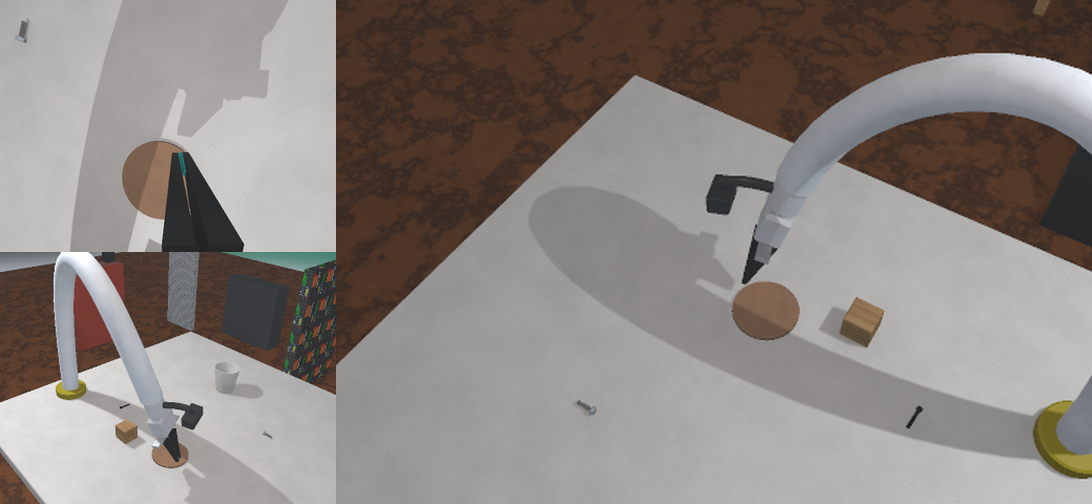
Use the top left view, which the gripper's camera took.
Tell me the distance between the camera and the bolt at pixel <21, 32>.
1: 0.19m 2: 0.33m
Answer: 1
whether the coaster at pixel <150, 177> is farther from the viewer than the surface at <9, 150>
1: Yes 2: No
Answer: 2
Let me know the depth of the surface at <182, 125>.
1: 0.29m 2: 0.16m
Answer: 2
